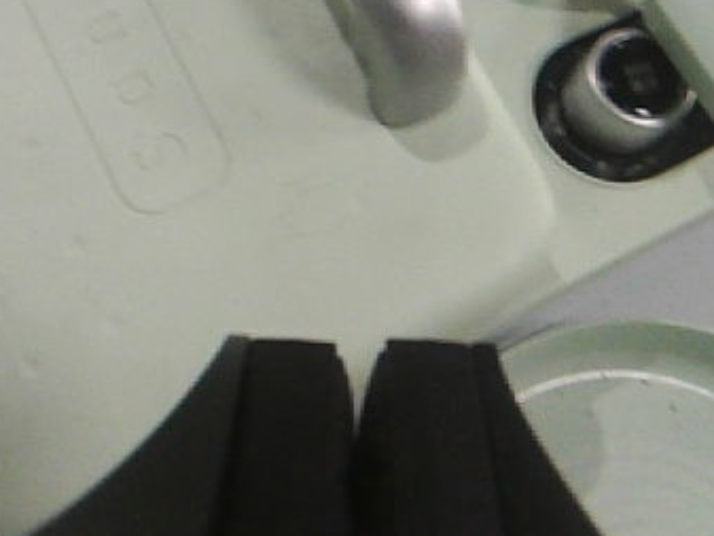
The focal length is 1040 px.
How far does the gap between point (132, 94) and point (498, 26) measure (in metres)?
0.126

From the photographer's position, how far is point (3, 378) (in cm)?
22.9

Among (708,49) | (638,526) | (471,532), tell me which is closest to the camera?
(471,532)

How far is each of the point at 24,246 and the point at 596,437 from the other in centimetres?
19.3

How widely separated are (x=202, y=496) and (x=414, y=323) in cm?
16.3

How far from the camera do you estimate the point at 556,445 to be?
0.336 meters

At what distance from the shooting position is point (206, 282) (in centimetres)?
23.9

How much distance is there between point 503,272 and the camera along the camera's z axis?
25.1cm

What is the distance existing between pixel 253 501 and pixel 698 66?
226 millimetres

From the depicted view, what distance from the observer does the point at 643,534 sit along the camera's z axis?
0.333m

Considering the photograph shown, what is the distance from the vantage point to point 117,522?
0.268 feet

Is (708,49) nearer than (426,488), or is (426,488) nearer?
(426,488)

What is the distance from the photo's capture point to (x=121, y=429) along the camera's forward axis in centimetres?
23.1

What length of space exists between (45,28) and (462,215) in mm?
110

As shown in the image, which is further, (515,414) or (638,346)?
(638,346)

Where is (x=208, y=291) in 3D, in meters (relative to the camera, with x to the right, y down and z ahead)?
(-0.034, 0.005, 0.239)

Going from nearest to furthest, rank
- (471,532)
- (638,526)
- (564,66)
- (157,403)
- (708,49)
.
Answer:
(471,532)
(157,403)
(708,49)
(564,66)
(638,526)

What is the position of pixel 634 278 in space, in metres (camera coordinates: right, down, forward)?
(0.097, 0.004, 0.363)

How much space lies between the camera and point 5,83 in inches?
9.57

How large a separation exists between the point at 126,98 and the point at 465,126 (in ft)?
0.269

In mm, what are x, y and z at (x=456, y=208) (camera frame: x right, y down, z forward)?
(24, -14, 249)

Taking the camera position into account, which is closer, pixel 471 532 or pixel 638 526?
pixel 471 532

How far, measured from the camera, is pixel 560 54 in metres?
0.315
